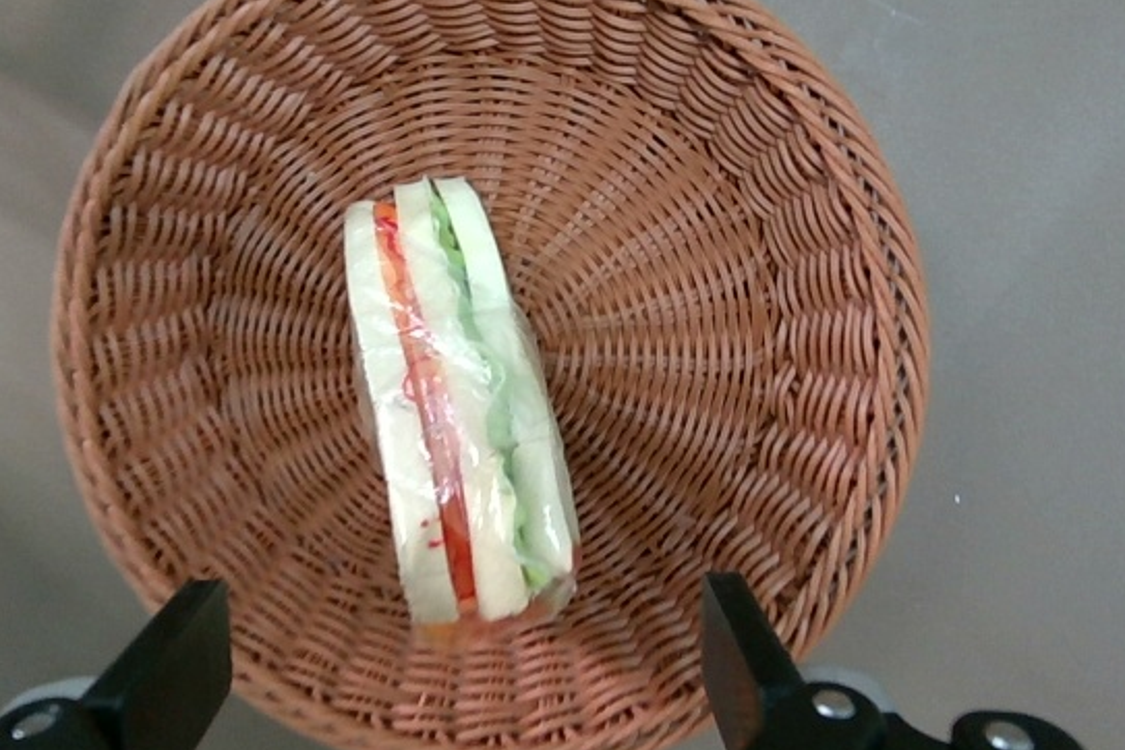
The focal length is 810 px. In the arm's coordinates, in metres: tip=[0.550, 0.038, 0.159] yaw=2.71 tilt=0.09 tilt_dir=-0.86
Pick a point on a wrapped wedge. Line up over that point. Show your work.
Wrapped wedge: at (454, 409)
Going straight down, the gripper lands at: (489, 465)
Error right in the image: about -0.011 m
Error up in the image: about 0.012 m
Image right, in the arm's axes = (cos(yaw), sin(yaw)) = (cos(2.71), sin(2.71)) = (-0.908, 0.418)
Image up, in the arm's axes = (-sin(yaw), cos(yaw)) = (-0.418, -0.908)
Move = error right * image right + error up * image up = -0.011 * (-0.908, 0.418) + 0.012 * (-0.418, -0.908) = (0.005, -0.015) m
Goal = tip + move = (0.550, 0.038) + (0.005, -0.015) = (0.555, 0.023) m
Distance to move = sqrt(0.005^2 + (-0.015)^2) = 0.016 m
Lined up to begin with (within 0.02 m)? 0.016 < 0.02, so yes
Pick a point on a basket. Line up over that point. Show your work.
Basket: at (722, 262)
Going straight down, the gripper lands at: (489, 465)
Error right in the image: about 0.076 m
Error up in the image: about 0.046 m
Image right, in the arm's axes = (cos(yaw), sin(yaw)) = (cos(2.71), sin(2.71)) = (-0.908, 0.418)
Image up, in the arm's axes = (-sin(yaw), cos(yaw)) = (-0.418, -0.908)
Move = error right * image right + error up * image up = 0.076 * (-0.908, 0.418) + 0.046 * (-0.418, -0.908) = (-0.088, -0.010) m
Goal = tip + move = (0.550, 0.038) + (-0.088, -0.010) = (0.462, 0.028) m
Distance to move = sqrt((-0.088)^2 + (-0.010)^2) = 0.089 m
Lined up to begin with (within 0.02 m)? 0.089 >= 0.02, so no
